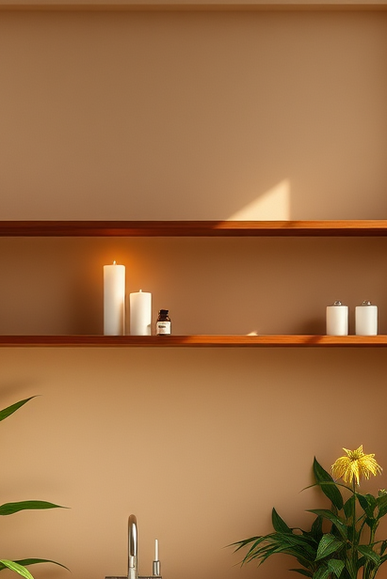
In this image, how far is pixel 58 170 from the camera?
439 cm

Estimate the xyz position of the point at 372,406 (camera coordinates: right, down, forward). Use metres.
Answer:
(0.68, 0.45, 4.38)

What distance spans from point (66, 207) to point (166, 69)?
0.65 meters

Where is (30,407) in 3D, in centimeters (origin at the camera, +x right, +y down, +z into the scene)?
(-61, 44, 429)

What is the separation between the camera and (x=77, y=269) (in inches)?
171

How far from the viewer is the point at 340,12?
14.8ft

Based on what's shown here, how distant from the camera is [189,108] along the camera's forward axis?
4453mm

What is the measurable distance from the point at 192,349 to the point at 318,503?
75 centimetres

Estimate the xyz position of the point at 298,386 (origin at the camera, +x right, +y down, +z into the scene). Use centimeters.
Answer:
(39, 37, 437)

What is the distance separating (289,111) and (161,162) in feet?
1.71

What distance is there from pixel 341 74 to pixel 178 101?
24.6 inches

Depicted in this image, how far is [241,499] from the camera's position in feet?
14.1

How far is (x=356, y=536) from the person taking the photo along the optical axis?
4128 mm

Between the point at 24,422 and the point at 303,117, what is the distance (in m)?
1.57

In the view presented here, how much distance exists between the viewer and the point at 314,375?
14.4 ft

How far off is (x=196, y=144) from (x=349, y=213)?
64 centimetres

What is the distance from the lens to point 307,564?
4.12 metres

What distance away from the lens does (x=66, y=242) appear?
4365mm
